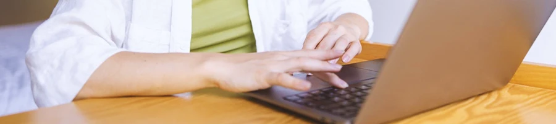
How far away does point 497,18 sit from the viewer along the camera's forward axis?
1.44ft

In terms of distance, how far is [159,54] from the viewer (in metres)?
0.58

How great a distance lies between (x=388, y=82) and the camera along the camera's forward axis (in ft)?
1.23

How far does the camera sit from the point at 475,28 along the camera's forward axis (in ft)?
1.36

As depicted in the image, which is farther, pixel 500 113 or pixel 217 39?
pixel 217 39

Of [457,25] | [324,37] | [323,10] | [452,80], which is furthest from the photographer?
[323,10]

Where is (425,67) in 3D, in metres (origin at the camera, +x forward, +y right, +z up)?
(0.40, 0.12, 0.00)

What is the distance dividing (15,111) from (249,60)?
1.98ft

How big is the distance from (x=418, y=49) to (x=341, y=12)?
0.66 metres

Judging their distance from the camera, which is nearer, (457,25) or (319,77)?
(457,25)

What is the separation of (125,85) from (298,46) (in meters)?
0.50

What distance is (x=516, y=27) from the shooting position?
1.62 ft

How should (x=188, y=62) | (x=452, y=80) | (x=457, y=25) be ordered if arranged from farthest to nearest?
(x=188, y=62), (x=452, y=80), (x=457, y=25)

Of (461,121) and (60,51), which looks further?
(60,51)

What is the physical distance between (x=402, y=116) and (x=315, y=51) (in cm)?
18

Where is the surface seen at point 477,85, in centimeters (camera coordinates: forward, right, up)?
(53, 21, -2)

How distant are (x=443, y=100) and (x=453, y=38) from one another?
0.35 ft

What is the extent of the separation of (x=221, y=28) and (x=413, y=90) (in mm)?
530

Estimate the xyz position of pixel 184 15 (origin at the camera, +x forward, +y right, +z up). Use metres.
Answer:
(0.79, -0.15, 0.07)

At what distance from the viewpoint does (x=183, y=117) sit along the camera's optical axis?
472 millimetres

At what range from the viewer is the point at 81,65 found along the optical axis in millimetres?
559

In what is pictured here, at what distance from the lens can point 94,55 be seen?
565mm

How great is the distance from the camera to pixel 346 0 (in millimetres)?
1039
